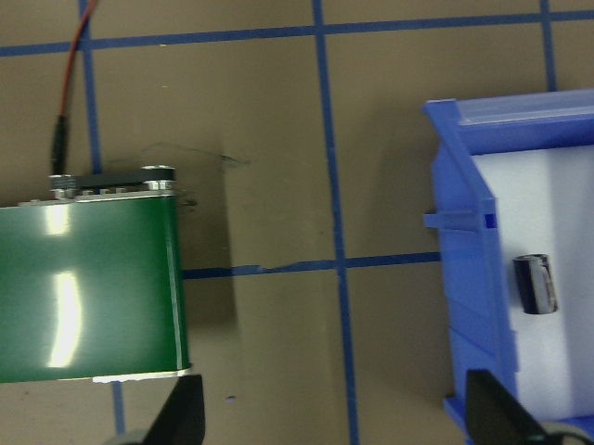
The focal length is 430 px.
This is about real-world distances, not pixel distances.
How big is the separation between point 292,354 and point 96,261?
8.25 inches

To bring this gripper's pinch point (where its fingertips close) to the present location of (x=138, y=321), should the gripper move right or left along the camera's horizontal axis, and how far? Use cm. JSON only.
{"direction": "left", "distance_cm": 15.3}

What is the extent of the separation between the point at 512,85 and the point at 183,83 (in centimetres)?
34.0

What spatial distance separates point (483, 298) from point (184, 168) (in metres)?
0.304

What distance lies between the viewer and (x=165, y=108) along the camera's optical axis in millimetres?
437

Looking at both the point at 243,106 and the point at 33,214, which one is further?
the point at 243,106

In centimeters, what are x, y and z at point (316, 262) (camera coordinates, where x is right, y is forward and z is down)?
(1.5, 44.2, 4.4)

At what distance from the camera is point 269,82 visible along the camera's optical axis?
1.440 feet

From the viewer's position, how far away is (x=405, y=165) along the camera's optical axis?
44.3 centimetres

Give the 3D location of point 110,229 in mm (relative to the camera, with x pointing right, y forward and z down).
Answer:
(-166, 372, 8)

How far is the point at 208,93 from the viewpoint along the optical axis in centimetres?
43.7

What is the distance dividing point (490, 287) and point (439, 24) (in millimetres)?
282

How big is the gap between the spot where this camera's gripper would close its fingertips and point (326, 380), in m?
0.304

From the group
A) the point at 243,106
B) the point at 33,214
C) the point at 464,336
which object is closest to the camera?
the point at 33,214

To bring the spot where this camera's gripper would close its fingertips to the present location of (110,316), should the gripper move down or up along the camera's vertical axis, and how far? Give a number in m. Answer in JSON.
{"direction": "down", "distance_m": 0.024}

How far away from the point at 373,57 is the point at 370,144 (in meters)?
0.089

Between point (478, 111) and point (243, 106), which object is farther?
point (243, 106)

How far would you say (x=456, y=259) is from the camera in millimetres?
398

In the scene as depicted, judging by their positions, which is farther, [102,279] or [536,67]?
[536,67]

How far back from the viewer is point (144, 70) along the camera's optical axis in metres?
0.436

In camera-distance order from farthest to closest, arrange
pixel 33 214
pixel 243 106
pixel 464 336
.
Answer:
1. pixel 243 106
2. pixel 464 336
3. pixel 33 214

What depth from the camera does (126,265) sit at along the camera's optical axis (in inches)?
14.70

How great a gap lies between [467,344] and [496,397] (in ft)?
0.982

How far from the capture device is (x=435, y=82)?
443mm

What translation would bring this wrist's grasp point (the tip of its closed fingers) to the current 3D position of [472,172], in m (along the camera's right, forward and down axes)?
(0.119, 0.167, -0.096)

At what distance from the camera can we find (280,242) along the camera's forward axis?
0.441 metres

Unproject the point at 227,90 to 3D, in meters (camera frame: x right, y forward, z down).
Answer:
(-0.076, 0.438, -0.132)
